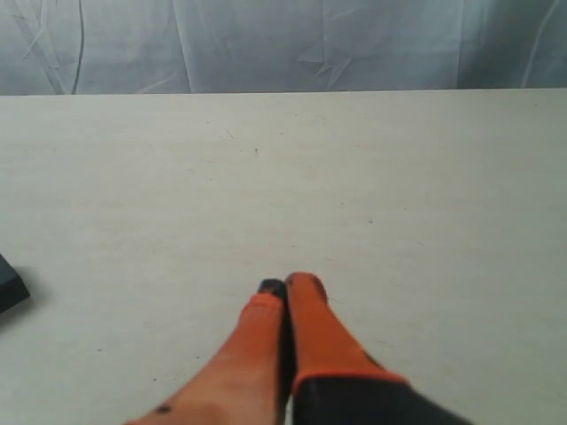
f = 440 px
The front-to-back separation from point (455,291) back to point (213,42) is 40.4 cm.
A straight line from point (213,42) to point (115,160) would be 32.2 cm long.
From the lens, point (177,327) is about 32.2 cm away.
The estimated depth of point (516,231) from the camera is 38.9 cm.
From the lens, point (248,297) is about 34.1 cm away.
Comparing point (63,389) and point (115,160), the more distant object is point (115,160).
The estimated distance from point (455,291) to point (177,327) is 21.2 cm.
